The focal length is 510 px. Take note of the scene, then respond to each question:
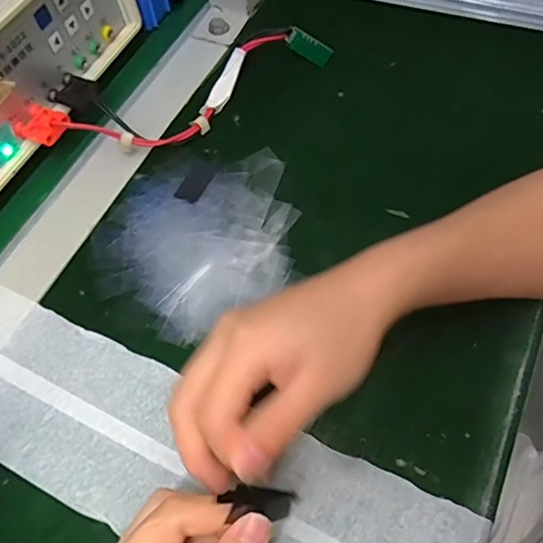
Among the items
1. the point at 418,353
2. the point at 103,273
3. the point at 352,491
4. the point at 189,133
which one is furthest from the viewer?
the point at 189,133

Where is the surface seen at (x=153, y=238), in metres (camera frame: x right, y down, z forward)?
(-0.081, -0.022, 0.350)

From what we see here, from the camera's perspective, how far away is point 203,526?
0.202m

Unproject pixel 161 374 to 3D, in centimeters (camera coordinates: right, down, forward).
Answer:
(-6.6, 6.2, 30.6)

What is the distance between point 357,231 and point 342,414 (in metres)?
0.122

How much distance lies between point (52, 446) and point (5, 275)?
0.123 metres

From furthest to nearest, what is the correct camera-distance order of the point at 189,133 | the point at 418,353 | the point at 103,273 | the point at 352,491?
the point at 189,133 → the point at 103,273 → the point at 418,353 → the point at 352,491

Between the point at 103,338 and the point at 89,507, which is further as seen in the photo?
the point at 103,338

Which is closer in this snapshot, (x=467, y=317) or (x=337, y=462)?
(x=337, y=462)

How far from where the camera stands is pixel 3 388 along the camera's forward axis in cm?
30.9

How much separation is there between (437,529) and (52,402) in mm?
226

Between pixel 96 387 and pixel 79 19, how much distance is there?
0.272m

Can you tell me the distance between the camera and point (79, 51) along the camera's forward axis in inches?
15.39

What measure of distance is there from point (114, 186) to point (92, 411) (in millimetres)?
163

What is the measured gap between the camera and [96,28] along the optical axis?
1.303 ft

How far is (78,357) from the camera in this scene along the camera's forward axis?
31.5 cm

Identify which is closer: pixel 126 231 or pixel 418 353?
pixel 418 353

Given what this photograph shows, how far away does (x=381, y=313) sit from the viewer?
0.241 meters

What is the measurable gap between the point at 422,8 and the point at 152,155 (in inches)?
10.34

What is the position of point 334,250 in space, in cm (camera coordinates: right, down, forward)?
(4.1, -1.4, 33.5)

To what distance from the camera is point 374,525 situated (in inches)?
10.26

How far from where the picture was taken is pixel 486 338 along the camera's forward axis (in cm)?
30.2

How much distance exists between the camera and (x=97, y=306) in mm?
331
